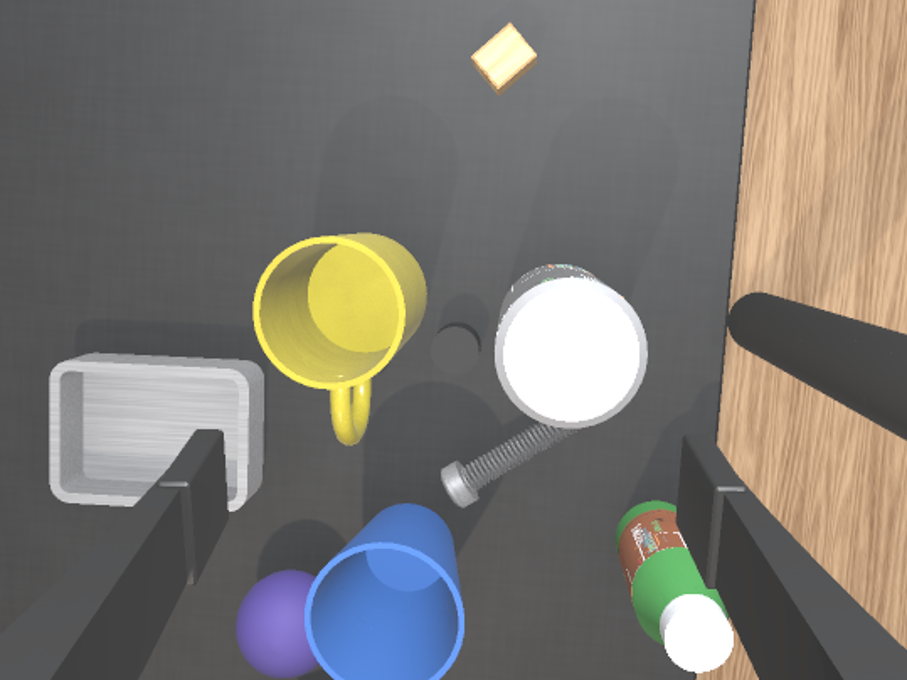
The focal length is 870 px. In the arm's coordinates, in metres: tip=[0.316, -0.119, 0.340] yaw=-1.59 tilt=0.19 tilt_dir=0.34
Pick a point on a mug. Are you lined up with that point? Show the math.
Mug: pixel (339, 317)
Spot straight below the gripper: (493, 311)
Offset right in the picture ≈ -0.088 m
Offset up in the picture ≈ -0.004 m
Picture right, in the arm's axes = (cos(yaw), sin(yaw)) = (cos(-1.59), sin(-1.59)) = (-0.019, -1.000)
Picture up, in the arm's axes = (-sin(yaw), cos(yaw)) = (1.000, -0.019)
Move = offset right · picture right + offset up · picture up = -0.088 · (-0.019, -1.000) + (-0.004) · (1.000, -0.019) = (-0.002, 0.088) m
Goal = tip + move = (0.316, -0.119) + (-0.002, 0.088) = (0.314, -0.031) m
Length of the move = √((-0.002)² + 0.088²) = 0.088 m
Lined up (within 0.02 m)? 0.088 ≥ 0.02, so no
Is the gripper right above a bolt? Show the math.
Bolt: pixel (498, 462)
Spot straight below the gripper: (493, 311)
Offset right in the picture ≈ 0.005 m
Offset up in the picture ≈ -0.082 m
Picture right, in the arm's axes = (cos(yaw), sin(yaw)) = (cos(-1.59), sin(-1.59)) = (-0.019, -1.000)
Picture up, in the arm's axes = (-sin(yaw), cos(yaw)) = (1.000, -0.019)
Move = offset right · picture right + offset up · picture up = 0.005 · (-0.019, -1.000) + (-0.082) · (1.000, -0.019) = (-0.082, -0.003) m
Goal = tip + move = (0.316, -0.119) + (-0.082, -0.003) = (0.234, -0.122) m
Length of the move = √((-0.082)² + (-0.003)²) = 0.082 m
Lined up (within 0.02 m)? 0.082 ≥ 0.02, so no
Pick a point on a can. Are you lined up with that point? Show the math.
Can: pixel (569, 347)
Spot straight below the gripper: (493, 311)
Offset right in the picture ≈ 0.035 m
Offset up in the picture ≈ -0.002 m
Picture right, in the arm's axes = (cos(yaw), sin(yaw)) = (cos(-1.59), sin(-1.59)) = (-0.019, -1.000)
Picture up, in the arm's axes = (-sin(yaw), cos(yaw)) = (1.000, -0.019)
Move = offset right · picture right + offset up · picture up = 0.035 · (-0.019, -1.000) + (-0.002) · (1.000, -0.019) = (-0.003, -0.035) m
Goal = tip + move = (0.316, -0.119) + (-0.003, -0.035) = (0.313, -0.154) m
Length of the move = √((-0.003)² + (-0.035)²) = 0.035 m
Lined up (within 0.02 m)? 0.035 ≥ 0.02, so no
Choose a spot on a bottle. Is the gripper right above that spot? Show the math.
Bottle: pixel (672, 589)
Spot straight below the gripper: (493, 311)
Offset right in the picture ≈ 0.086 m
Offset up in the picture ≈ -0.117 m
Picture right, in the arm's axes = (cos(yaw), sin(yaw)) = (cos(-1.59), sin(-1.59)) = (-0.019, -1.000)
Picture up, in the arm's axes = (-sin(yaw), cos(yaw)) = (1.000, -0.019)
Move = offset right · picture right + offset up · picture up = 0.086 · (-0.019, -1.000) + (-0.117) · (1.000, -0.019) = (-0.119, -0.084) m
Goal = tip + move = (0.316, -0.119) + (-0.119, -0.084) = (0.197, -0.203) m
Length of the move = √((-0.119)² + (-0.084)²) = 0.146 m
Lined up (within 0.02 m)? 0.146 ≥ 0.02, so no
